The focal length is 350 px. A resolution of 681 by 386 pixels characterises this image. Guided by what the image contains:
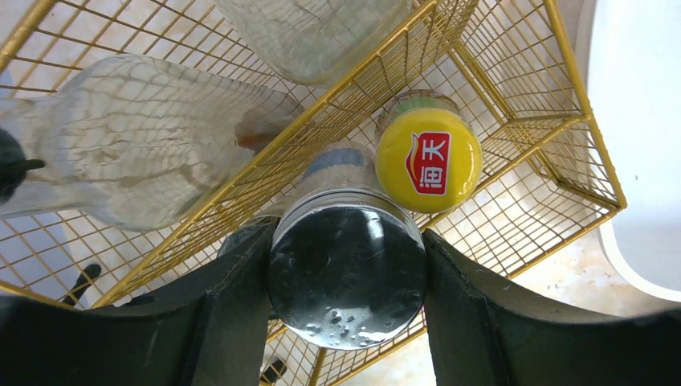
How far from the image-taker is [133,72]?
114mm

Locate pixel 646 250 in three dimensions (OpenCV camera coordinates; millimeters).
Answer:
(251, 48, 287)

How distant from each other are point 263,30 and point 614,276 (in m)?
0.377

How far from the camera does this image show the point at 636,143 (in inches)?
11.58

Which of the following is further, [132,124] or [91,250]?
[91,250]

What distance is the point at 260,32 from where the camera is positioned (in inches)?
4.12

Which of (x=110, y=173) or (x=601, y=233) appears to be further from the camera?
(x=601, y=233)

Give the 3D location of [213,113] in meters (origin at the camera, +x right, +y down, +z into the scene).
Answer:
(-0.056, -0.033, 0.145)

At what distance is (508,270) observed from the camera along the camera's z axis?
33.8 cm

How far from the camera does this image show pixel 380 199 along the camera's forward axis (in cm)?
11.7

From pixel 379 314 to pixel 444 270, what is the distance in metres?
0.029

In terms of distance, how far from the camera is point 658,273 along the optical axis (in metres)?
0.257

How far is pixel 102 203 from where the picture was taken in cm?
11.0

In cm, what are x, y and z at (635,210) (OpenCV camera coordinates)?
(25.8, 1.5, 30.5)

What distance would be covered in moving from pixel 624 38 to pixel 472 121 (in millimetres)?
132

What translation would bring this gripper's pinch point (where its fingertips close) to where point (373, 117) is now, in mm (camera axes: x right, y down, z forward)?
(24, -88, 167)

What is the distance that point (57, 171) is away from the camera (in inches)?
3.58

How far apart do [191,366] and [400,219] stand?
7.0cm

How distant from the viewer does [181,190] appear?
5.24 inches

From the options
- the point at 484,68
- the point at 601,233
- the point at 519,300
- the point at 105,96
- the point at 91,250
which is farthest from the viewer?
the point at 91,250

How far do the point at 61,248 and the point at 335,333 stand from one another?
448 mm

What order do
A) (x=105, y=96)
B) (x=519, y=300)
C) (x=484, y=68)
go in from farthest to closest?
(x=484, y=68), (x=105, y=96), (x=519, y=300)

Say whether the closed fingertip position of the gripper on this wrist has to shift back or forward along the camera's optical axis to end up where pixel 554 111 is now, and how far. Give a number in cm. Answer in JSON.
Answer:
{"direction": "forward", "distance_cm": 4.4}

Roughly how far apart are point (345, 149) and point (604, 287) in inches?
12.43

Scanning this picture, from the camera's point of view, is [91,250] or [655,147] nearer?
[655,147]

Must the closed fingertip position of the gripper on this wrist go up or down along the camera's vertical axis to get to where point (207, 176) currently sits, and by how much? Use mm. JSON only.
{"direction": "up", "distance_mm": 26}

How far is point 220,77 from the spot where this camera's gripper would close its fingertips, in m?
0.096
